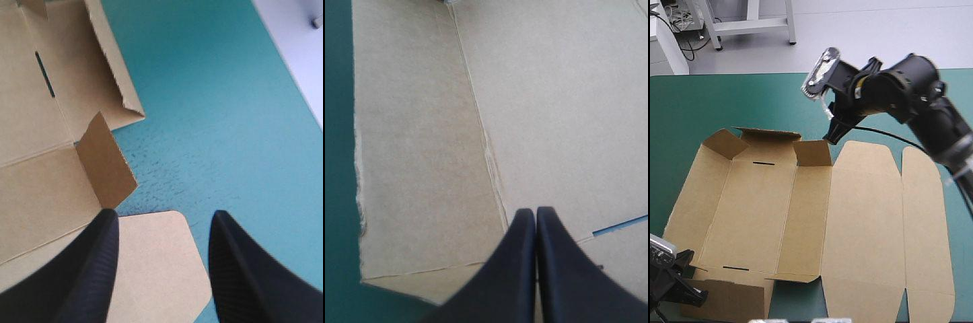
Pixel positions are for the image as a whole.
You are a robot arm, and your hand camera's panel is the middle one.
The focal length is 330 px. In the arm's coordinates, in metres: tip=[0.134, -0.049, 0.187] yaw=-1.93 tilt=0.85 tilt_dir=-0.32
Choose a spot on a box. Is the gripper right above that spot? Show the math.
Box: pixel (587, 101)
Where the gripper would land: (544, 275)
Error right in the image ≈ 0.045 m
Error up in the image ≈ 0.140 m
Image right, in the arm's axes = (cos(yaw), sin(yaw)) = (cos(-1.93), sin(-1.93)) = (-0.352, -0.936)
Image up, in the arm's axes = (-sin(yaw), cos(yaw)) = (0.936, -0.352)
Move = error right × image right + error up × image up = 0.045 × (-0.352, -0.936) + 0.140 × (0.936, -0.352) = (0.115, -0.091) m
Target = tip + move = (0.134, -0.049) + (0.115, -0.091) = (0.249, -0.140) m
Distance to move = √(0.115² + (-0.091)²) = 0.147 m
Lined up (within 0.02 m)? 0.147 ≥ 0.02, so no
